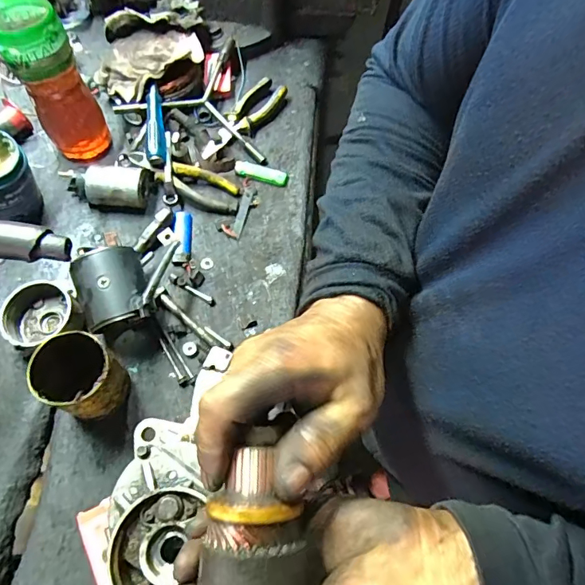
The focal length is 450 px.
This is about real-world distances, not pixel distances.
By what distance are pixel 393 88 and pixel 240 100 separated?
41.5 cm

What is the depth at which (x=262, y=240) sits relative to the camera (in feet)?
2.085

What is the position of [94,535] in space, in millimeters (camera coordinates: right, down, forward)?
(-202, 247, 459)

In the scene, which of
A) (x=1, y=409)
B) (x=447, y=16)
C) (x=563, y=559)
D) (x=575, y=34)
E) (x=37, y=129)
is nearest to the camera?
(x=575, y=34)

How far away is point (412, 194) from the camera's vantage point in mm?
340

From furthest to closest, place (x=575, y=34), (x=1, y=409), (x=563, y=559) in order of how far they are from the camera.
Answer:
(x=1, y=409) > (x=563, y=559) > (x=575, y=34)

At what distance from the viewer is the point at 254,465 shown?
0.726 feet

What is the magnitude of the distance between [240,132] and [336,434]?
568 mm

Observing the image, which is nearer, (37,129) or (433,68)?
(433,68)

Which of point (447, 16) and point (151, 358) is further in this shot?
point (151, 358)

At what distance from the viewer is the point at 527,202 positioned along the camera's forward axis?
22.4 centimetres

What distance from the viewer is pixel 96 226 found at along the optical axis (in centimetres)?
62.5

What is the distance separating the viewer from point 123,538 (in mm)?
314

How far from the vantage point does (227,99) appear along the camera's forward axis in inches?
28.45

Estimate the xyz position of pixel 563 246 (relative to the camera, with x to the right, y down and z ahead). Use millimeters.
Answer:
(129, -22, 214)

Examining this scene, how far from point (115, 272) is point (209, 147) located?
0.888 feet

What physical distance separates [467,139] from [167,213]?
1.478ft

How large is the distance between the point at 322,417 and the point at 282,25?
726 millimetres

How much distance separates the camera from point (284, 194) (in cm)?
66.5

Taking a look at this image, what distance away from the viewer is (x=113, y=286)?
502 mm

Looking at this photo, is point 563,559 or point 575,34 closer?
point 575,34

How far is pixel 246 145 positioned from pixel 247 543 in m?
0.595

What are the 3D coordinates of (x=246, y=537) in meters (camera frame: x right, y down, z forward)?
(-0.021, 0.113, 0.208)
